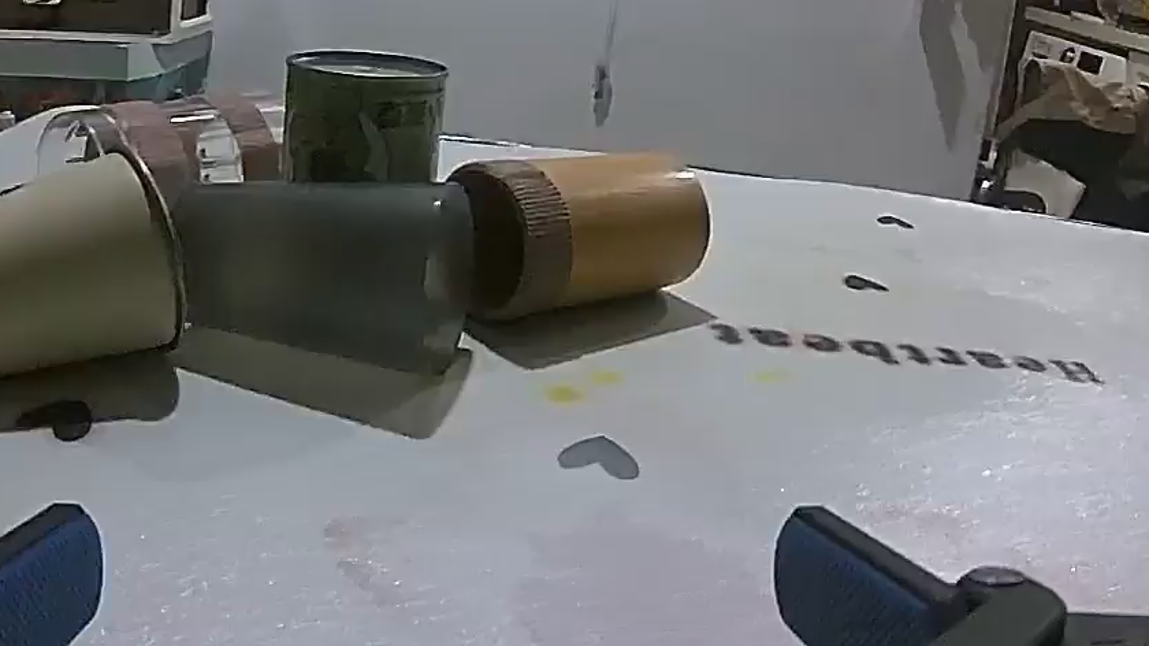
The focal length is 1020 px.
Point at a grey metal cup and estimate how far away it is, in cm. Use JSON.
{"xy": [322, 268], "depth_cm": 36.7}
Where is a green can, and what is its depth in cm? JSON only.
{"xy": [360, 114], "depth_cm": 42.7}
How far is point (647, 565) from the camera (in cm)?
29.0
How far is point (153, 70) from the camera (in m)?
1.17
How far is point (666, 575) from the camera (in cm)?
28.7
